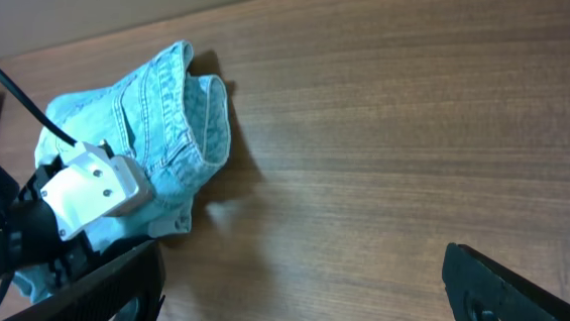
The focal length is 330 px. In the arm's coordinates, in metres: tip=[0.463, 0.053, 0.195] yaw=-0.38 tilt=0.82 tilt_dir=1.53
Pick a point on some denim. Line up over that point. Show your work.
Denim: at (157, 115)
Going straight down, the gripper lands at: (391, 255)
Gap right in the image ≈ -0.221 m
Gap up in the image ≈ 0.133 m
Image right, in the arm's axes = (cos(yaw), sin(yaw)) = (cos(-0.38), sin(-0.38)) = (0.929, -0.371)
Image up, in the arm's axes = (-sin(yaw), cos(yaw)) = (0.371, 0.929)
Move = gap right × image right + gap up × image up = -0.221 × (0.929, -0.371) + 0.133 × (0.371, 0.929) = (-0.156, 0.206) m
New position = tip + move = (0.463, 0.053) + (-0.156, 0.206) = (0.307, 0.259) m
Length of the move = √((-0.156)² + 0.206²) = 0.258 m
Lined up already (within 0.02 m)? 0.258 ≥ 0.02, so no
